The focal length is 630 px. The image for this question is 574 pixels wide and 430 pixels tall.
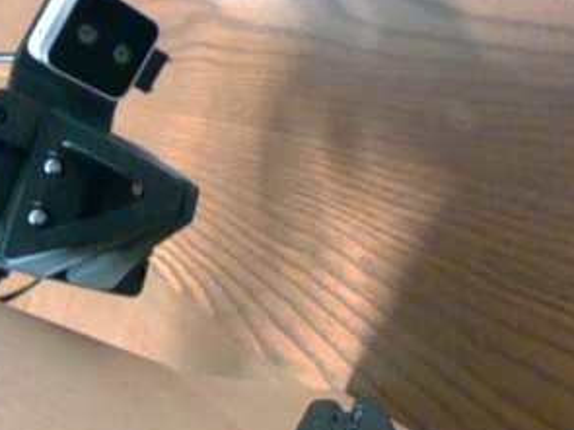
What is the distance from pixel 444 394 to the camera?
0.273 meters

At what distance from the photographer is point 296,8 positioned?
46.9cm

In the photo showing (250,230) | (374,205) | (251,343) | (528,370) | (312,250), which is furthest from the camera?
(250,230)

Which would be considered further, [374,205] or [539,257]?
[374,205]

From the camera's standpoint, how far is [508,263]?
10.29 inches

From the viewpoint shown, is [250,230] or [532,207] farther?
[250,230]

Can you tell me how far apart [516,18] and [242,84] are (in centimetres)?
26.7

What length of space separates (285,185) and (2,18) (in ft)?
1.817

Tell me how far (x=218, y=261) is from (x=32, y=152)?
0.229 metres

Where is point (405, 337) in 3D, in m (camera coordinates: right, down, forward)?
(0.058, 0.059, 0.301)

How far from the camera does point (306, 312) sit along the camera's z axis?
37.2 cm

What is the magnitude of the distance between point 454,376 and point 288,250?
156 millimetres

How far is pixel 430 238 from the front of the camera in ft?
0.994

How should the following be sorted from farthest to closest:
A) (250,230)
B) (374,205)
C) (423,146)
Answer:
1. (250,230)
2. (374,205)
3. (423,146)

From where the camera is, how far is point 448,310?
283 mm

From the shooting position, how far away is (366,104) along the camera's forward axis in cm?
37.1

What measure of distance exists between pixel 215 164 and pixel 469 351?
30.5cm

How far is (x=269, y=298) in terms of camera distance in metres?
0.408

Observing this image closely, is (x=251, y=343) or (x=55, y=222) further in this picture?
(x=251, y=343)

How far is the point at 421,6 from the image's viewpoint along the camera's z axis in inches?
13.77

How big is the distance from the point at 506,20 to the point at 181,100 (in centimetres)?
38.0

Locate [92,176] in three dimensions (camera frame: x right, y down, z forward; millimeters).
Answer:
(-78, -16, 263)

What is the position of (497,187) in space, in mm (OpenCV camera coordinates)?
(94, -12, 276)
